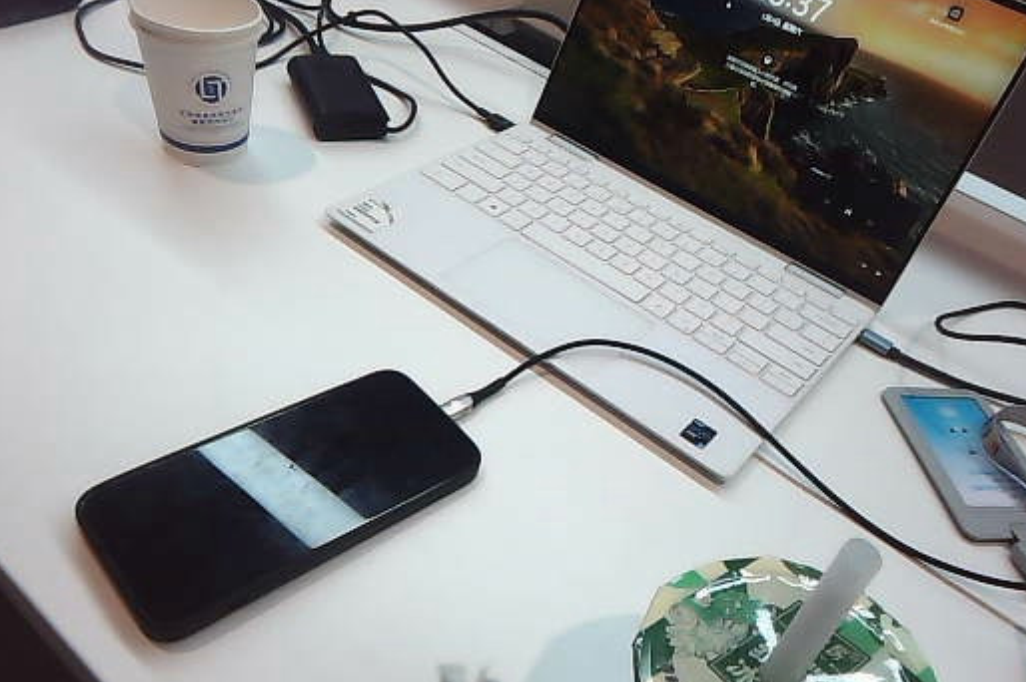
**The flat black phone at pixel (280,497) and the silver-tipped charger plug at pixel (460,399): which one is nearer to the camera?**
flat black phone

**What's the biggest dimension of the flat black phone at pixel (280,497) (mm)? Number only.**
161

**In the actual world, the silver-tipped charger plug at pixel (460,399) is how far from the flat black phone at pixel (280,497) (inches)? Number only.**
4

